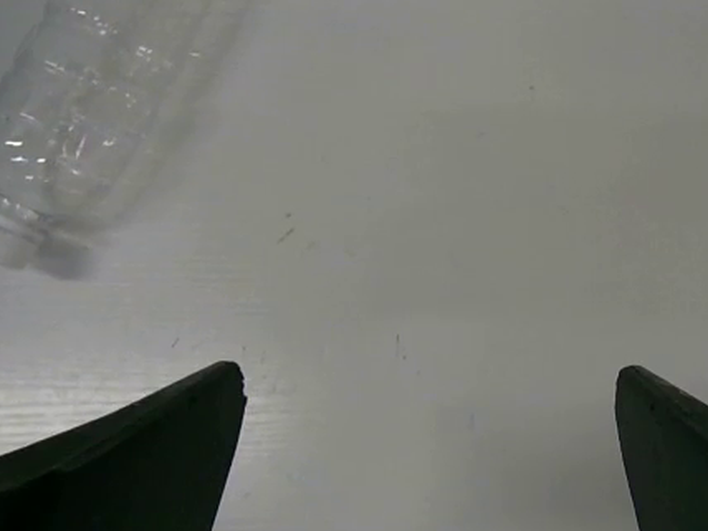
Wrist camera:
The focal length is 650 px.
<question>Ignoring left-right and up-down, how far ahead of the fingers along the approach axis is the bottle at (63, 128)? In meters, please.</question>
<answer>0.219 meters</answer>
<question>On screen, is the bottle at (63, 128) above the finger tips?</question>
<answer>yes</answer>
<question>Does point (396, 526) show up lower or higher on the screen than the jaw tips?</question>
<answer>lower</answer>
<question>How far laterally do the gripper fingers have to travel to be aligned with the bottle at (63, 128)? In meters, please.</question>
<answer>0.212 meters to the left</answer>
